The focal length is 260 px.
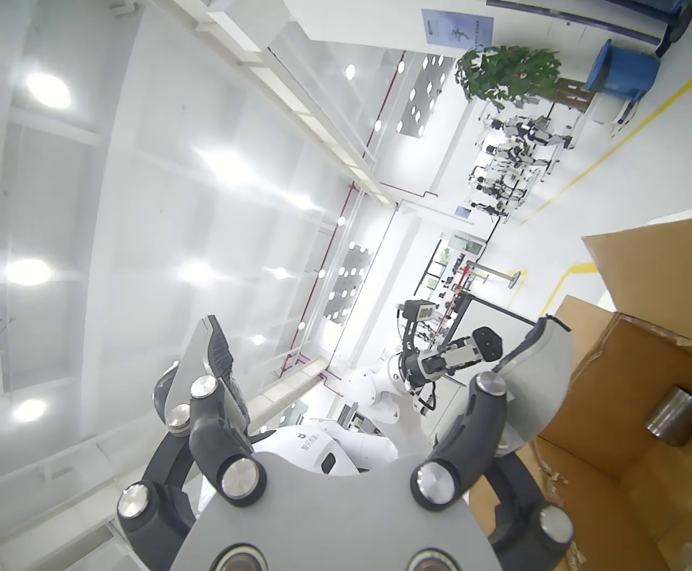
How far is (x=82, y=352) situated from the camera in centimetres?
273.8

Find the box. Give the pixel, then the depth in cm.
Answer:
[589,389], 36.8 cm

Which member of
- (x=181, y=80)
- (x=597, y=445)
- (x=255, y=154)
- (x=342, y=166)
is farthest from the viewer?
(x=342, y=166)

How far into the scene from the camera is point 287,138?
3.944 m

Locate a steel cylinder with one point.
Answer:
(670,415)

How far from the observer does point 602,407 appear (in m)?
0.360

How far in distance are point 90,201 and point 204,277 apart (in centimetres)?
149.8

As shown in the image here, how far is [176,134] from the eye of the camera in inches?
109.58

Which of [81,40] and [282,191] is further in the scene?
[282,191]

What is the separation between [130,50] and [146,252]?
202.1 centimetres

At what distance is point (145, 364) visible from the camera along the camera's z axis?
3.345 metres

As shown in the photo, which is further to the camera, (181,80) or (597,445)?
(181,80)

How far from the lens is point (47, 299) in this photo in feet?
7.940

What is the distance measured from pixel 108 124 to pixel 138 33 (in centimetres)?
90.5

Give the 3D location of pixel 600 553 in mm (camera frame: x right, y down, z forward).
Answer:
(264, 264, 232)

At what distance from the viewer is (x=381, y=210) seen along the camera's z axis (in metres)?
5.892

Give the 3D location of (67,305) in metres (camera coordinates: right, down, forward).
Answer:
(-2.791, 0.144, 2.576)

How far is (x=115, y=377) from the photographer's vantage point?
3.091 m

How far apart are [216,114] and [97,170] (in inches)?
55.80
